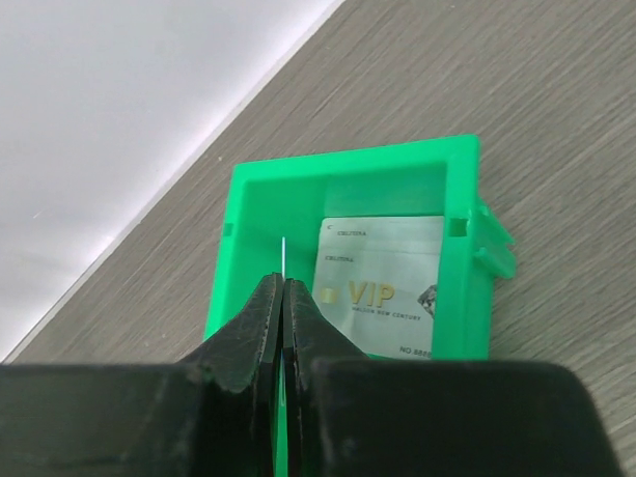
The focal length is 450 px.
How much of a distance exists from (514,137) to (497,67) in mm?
44

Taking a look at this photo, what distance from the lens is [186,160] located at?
0.393 m

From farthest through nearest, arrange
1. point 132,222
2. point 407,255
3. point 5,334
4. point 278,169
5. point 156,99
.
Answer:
point 5,334, point 132,222, point 156,99, point 407,255, point 278,169

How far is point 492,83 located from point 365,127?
0.253 ft

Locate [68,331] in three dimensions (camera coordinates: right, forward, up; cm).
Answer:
(-24.4, 42.2, -9.1)

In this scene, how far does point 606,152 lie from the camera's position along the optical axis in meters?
0.214

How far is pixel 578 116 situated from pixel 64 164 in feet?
1.165

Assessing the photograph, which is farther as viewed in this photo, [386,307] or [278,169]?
[386,307]

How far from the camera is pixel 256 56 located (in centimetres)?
35.6

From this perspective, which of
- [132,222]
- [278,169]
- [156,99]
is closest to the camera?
[278,169]

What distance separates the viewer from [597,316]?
200mm

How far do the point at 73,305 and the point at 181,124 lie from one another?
8.42 inches

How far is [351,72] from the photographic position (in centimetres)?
31.1

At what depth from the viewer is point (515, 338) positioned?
0.702ft

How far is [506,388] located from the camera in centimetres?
3.4

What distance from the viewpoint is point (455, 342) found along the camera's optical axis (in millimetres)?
150

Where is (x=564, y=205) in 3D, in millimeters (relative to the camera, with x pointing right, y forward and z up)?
(116, 218, 15)

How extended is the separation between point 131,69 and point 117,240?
0.172 m

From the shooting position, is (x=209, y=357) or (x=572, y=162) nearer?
(x=209, y=357)

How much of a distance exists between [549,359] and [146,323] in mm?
292

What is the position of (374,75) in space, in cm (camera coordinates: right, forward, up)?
(3.6, 30.0, 10.8)

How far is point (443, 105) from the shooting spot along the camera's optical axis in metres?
0.265

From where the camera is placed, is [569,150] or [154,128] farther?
[154,128]
